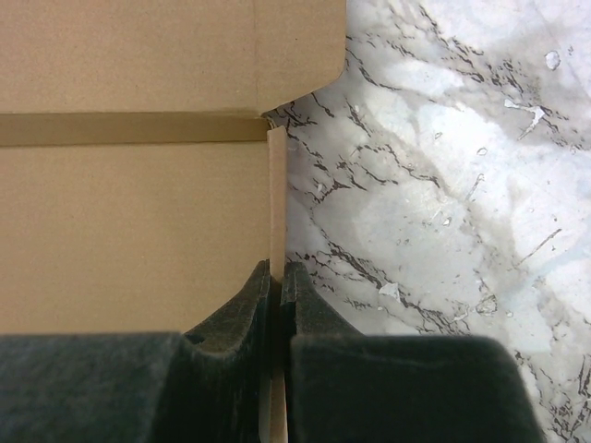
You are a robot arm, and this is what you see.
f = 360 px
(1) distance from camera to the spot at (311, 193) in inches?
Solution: 6.2 in
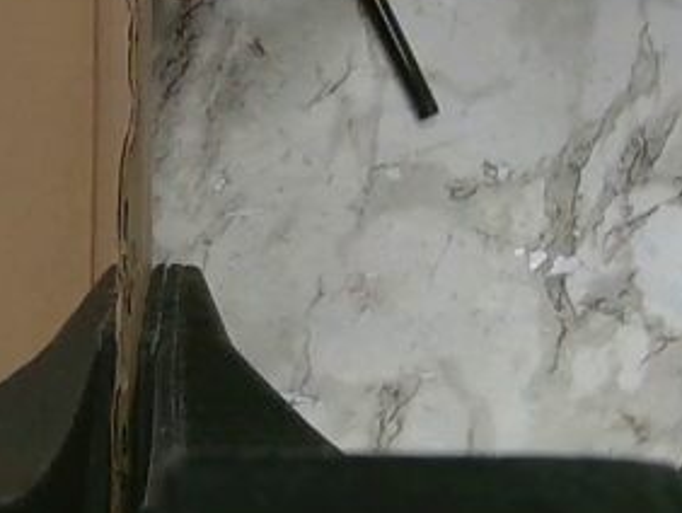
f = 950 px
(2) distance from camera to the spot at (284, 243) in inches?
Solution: 15.4 in
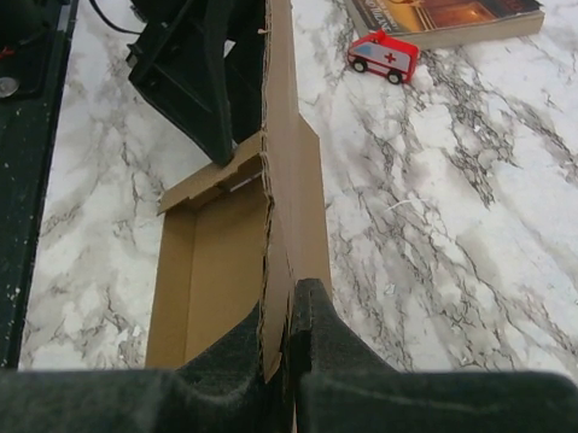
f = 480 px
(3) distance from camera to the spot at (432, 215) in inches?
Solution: 15.4 in
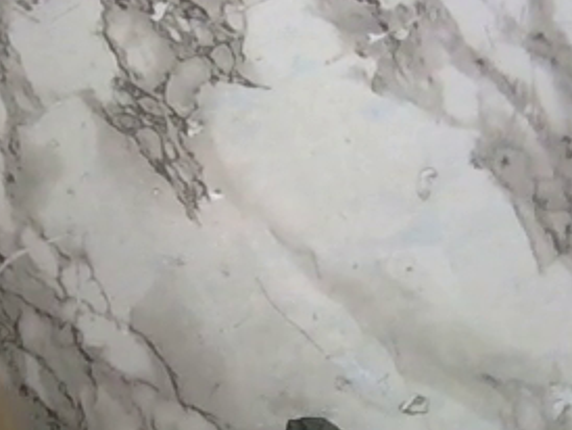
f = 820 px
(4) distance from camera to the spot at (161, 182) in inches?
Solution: 12.3 in
